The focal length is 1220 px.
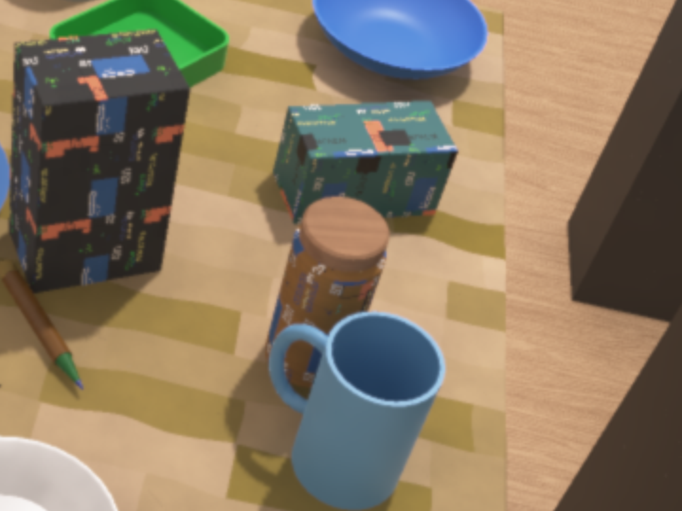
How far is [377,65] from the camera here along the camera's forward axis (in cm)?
108.3

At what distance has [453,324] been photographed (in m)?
0.924

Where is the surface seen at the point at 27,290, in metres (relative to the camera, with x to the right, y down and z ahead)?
(-0.218, 0.024, 0.838)

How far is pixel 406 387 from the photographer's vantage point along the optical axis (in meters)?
0.788

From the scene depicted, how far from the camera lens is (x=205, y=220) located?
3.102 feet

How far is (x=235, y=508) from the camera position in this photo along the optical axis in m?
0.768

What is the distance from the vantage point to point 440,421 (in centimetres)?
85.5

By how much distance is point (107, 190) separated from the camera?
0.812m

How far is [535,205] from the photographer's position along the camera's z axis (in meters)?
2.453

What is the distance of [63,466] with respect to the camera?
2.427 feet
